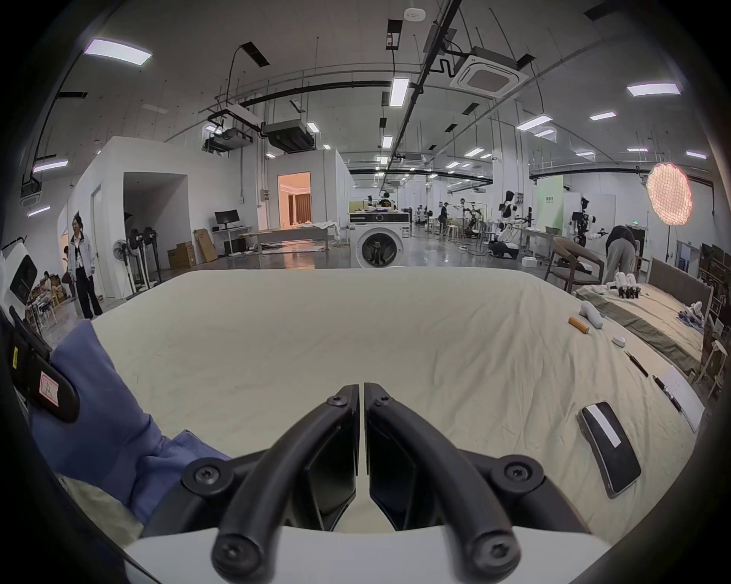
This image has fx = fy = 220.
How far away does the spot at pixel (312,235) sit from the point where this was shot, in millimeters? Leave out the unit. 1992
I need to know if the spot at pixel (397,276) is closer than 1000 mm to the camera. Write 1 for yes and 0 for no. 1
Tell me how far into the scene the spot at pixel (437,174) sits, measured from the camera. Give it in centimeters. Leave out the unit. 674.3
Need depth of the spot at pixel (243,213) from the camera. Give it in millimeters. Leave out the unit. 5767
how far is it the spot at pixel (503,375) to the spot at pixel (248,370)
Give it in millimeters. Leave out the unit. 448
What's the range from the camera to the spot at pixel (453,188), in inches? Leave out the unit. 273.0
